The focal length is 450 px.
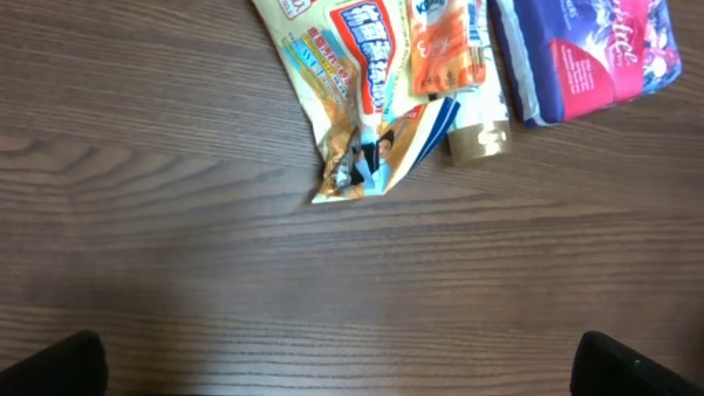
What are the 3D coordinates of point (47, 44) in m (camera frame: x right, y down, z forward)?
(-0.222, -0.112, 0.311)

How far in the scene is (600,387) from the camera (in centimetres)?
8.2

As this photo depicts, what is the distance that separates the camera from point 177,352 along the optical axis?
335 mm

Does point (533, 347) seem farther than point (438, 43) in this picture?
Yes

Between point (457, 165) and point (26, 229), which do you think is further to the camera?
point (457, 165)

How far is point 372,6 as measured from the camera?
31.7 cm

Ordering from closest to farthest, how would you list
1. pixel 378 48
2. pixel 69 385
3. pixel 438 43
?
pixel 69 385 → pixel 378 48 → pixel 438 43

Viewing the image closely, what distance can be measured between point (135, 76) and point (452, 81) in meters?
0.23

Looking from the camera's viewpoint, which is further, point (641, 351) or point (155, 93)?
point (641, 351)

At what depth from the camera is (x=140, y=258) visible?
328 mm

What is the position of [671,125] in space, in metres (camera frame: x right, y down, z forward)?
(0.307, -0.070, 0.441)

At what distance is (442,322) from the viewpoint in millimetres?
387

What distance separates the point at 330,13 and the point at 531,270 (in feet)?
0.92

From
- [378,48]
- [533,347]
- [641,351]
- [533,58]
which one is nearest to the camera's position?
[378,48]

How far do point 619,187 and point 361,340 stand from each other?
0.920 ft

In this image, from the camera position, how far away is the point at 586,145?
41.9 cm

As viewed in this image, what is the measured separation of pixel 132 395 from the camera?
32.7cm

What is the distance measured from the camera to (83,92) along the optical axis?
0.32 metres

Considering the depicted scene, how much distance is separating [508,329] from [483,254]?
72 mm

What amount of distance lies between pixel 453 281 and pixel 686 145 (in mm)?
273

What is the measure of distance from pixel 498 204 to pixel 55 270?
359 mm

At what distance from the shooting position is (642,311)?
43.5 cm

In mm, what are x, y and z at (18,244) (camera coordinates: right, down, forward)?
(-241, 34, 308)
